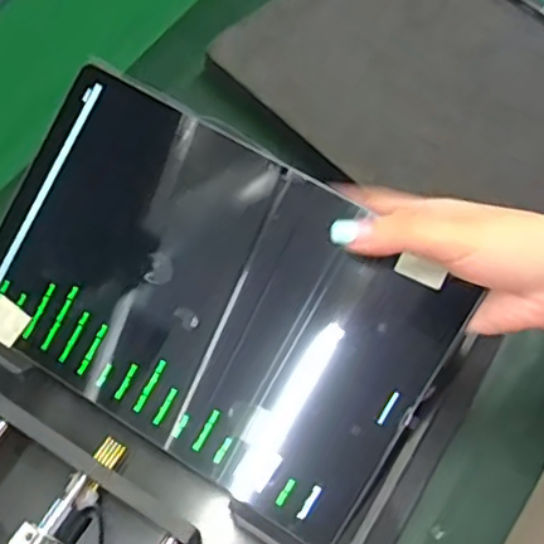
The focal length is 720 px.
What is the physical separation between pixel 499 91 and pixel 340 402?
0.972ft

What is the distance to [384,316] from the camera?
37.2 centimetres

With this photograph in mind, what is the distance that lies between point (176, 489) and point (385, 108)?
11.88 inches

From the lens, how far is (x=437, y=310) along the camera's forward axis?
366mm

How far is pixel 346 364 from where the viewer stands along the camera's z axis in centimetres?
37.6

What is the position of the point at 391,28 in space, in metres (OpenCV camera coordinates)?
(0.090, -0.184, 0.562)

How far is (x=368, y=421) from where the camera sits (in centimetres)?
37.2

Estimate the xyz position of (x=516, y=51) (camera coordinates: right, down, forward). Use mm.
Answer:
(183, -165, 560)

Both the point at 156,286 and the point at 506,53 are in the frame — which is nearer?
the point at 156,286

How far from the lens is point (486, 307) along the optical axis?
361 millimetres

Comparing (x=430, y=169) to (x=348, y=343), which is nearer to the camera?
(x=348, y=343)

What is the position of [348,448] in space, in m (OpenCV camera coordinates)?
(0.039, 0.091, 0.373)

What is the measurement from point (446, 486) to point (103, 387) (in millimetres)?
204

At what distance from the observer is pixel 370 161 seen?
50.1cm

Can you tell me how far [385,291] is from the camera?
0.372m

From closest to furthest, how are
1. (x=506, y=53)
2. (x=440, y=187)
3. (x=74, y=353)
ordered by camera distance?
1. (x=74, y=353)
2. (x=440, y=187)
3. (x=506, y=53)

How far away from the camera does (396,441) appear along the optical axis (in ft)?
1.200

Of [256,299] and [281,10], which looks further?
[281,10]

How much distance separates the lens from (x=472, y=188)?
502 mm

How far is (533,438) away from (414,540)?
3.51 inches

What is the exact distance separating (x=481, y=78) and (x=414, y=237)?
0.880ft

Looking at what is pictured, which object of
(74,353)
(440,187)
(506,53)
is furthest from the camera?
(506,53)

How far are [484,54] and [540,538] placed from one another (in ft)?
1.197
